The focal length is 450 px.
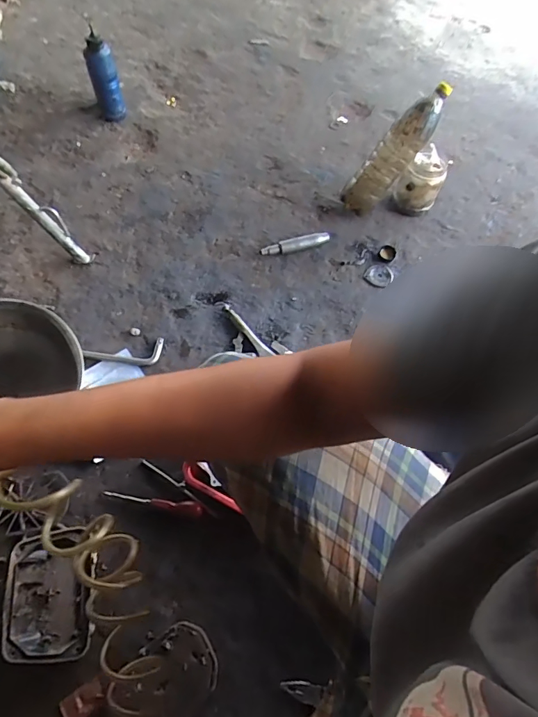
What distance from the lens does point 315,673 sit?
68.8 cm

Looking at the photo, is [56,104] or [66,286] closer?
[66,286]

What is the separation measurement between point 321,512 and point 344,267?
73.3 centimetres

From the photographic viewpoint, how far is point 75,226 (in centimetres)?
109.3

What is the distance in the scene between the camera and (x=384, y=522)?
17.67 inches

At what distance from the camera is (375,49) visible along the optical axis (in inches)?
60.41

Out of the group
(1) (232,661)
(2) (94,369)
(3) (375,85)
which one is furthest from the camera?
(3) (375,85)

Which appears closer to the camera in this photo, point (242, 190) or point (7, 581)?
point (7, 581)

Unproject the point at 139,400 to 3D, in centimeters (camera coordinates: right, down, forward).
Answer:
(-10.6, 3.5, 36.6)

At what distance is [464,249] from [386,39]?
3.160 ft

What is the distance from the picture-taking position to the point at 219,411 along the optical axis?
0.376m

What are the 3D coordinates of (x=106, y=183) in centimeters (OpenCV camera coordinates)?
(-42.7, -46.0, 117.3)

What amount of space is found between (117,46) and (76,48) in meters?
0.146

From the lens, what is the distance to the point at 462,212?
116.3 centimetres

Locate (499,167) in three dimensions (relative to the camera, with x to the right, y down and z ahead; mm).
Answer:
(657, -544, 1272)

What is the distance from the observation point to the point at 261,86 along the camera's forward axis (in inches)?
55.03

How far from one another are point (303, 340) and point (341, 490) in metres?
0.544

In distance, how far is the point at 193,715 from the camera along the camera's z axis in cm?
66.8

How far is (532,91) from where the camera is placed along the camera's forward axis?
1.435m

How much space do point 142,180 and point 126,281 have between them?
34.0 centimetres

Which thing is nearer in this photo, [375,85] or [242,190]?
[242,190]

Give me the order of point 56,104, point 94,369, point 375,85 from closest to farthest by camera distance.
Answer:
1. point 94,369
2. point 56,104
3. point 375,85

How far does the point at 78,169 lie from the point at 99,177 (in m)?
0.075
